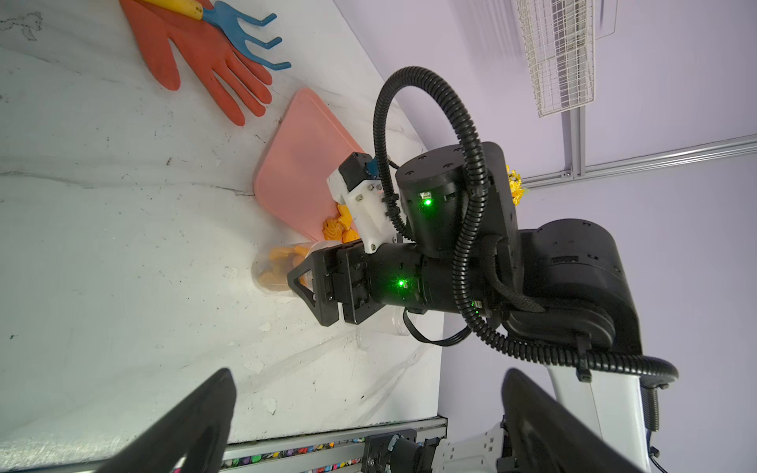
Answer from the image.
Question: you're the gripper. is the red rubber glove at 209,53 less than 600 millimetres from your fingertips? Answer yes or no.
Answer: Yes

